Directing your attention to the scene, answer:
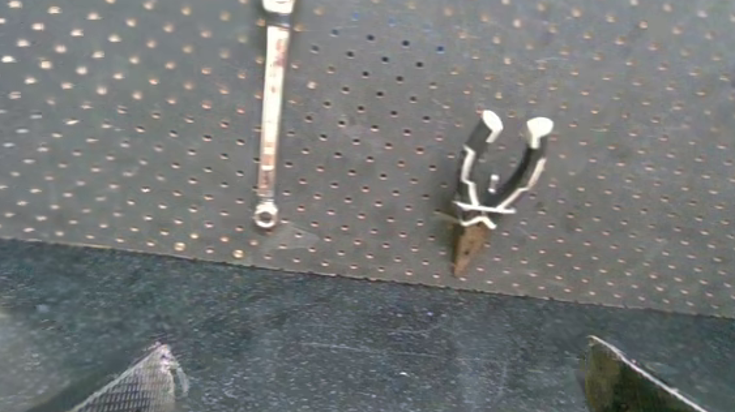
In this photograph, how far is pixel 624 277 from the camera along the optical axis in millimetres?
409

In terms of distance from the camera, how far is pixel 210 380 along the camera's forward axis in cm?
30.5

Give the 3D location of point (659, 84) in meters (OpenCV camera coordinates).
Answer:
(0.229, -0.095, 0.330)

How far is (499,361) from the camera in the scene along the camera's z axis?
357mm

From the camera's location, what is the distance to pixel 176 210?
0.379m

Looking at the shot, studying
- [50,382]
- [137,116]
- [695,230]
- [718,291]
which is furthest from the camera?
[718,291]

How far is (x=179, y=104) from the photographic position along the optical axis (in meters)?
0.337

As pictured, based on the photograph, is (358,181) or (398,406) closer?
(398,406)

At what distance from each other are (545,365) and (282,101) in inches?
12.32

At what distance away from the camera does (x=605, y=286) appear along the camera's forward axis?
0.414m

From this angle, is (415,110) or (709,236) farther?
(709,236)

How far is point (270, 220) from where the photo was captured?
0.381 meters

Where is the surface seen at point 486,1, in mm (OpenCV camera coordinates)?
(85, -147, 305)

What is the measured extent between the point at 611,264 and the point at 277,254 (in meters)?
0.319

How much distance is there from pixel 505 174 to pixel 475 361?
16.2 centimetres

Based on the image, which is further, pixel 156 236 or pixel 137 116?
pixel 156 236

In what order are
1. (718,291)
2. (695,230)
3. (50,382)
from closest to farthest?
(50,382) → (695,230) → (718,291)

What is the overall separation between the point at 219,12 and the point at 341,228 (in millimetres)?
200

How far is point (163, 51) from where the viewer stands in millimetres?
320

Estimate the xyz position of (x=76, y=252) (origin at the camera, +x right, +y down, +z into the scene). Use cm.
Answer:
(-26.9, 4.3, 38.6)

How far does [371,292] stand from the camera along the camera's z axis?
40.1 centimetres

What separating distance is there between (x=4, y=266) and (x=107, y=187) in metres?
0.111

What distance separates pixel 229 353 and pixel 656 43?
40.1cm
